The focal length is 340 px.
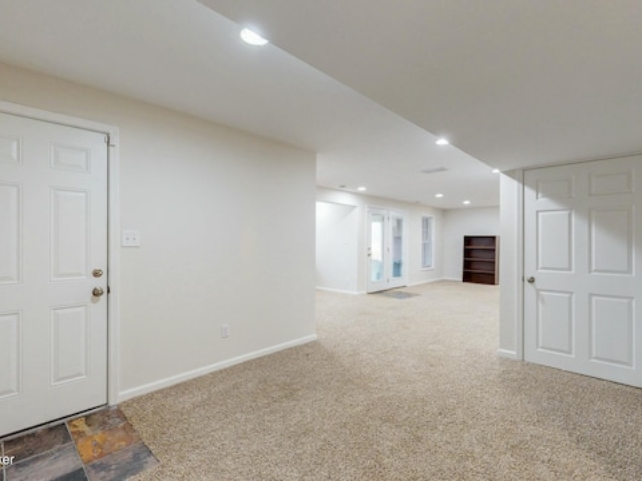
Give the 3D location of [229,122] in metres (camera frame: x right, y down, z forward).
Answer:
(-0.84, -1.08, 3.06)

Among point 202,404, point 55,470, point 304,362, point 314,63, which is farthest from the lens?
point 304,362

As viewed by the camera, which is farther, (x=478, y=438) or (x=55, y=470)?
(x=478, y=438)

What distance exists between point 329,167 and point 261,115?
2.11 meters

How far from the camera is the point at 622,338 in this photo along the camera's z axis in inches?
118

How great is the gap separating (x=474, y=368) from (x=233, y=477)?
8.18 ft

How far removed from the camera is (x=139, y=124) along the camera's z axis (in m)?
2.64

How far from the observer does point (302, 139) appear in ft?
11.7

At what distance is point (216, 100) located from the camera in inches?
102

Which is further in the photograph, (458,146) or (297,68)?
(458,146)

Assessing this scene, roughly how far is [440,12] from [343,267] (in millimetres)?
6885

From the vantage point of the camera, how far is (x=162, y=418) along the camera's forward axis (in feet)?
7.62

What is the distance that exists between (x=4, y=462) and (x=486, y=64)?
326cm

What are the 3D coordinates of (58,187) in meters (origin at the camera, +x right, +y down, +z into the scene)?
(-1.79, -0.36, 2.25)

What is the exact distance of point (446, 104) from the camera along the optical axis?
1955mm

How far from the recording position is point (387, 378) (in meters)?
3.04

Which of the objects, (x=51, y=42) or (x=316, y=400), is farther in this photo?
(x=316, y=400)

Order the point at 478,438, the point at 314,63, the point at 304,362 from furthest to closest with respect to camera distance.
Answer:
the point at 304,362 → the point at 478,438 → the point at 314,63

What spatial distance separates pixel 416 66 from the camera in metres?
1.54

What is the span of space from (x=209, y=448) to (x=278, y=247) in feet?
6.87

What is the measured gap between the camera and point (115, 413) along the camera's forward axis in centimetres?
238

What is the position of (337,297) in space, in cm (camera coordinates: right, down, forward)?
(35, 123, 729)

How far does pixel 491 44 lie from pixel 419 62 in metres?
0.29
